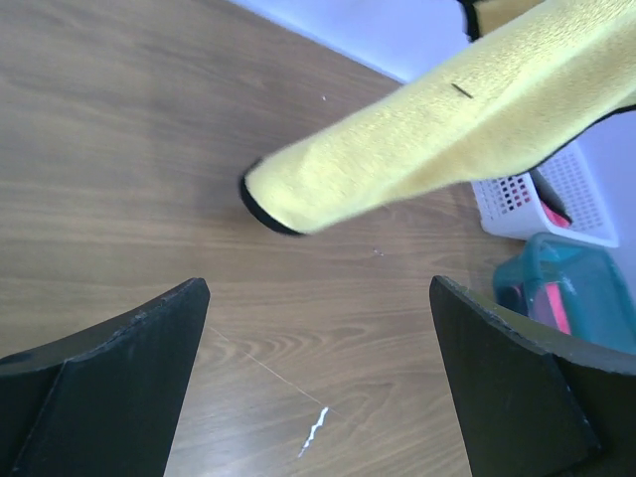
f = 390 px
How far off is pixel (77, 254) from whoever took this picture? I need it in cm.
The depth is 27.0cm.
So how far away from us is pixel (608, 16) in this picture? I need it in cm.
20.2cm or so.
Next: pixel (211, 302) or pixel (342, 136), which is closer to the camera?
Pixel (342, 136) is closer to the camera.
